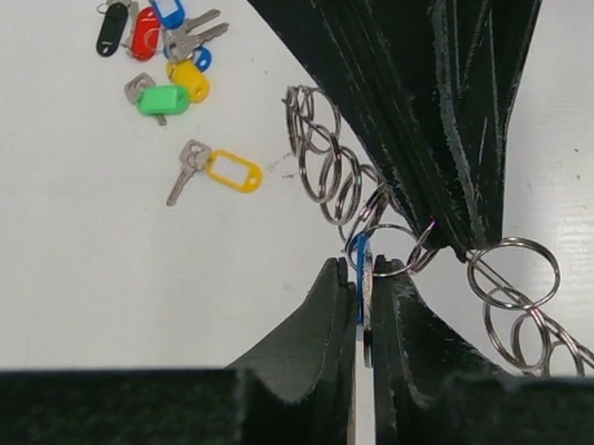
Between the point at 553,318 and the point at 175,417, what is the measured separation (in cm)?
32.2

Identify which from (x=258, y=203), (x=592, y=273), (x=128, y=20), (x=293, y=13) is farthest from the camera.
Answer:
(x=128, y=20)

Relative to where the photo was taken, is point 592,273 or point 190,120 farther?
point 190,120

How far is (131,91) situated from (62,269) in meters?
0.150

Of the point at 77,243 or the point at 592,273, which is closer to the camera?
the point at 592,273

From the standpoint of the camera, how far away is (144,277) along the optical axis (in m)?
0.433

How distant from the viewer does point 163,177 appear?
443mm

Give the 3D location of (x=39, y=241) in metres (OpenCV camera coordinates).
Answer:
(-0.203, 0.014, 0.481)

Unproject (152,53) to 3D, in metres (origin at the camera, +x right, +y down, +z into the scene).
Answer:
(-0.115, -0.136, 0.468)

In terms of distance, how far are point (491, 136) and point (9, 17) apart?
0.550 m

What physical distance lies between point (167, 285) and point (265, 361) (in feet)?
1.166

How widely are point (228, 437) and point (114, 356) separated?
0.428 meters

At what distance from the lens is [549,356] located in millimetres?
305

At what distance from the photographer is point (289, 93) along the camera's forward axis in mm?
401

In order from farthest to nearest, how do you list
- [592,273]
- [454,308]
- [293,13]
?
[454,308] → [592,273] → [293,13]

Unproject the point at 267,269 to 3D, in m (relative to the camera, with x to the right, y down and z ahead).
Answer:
(-0.019, 0.032, 0.393)

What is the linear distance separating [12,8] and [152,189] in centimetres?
25.2

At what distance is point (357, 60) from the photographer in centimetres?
10.3

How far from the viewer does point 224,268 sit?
16.03 inches

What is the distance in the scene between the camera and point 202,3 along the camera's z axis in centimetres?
46.1

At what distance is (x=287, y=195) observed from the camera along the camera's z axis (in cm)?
39.7

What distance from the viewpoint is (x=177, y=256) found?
0.425 m

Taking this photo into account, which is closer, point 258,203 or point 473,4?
point 473,4
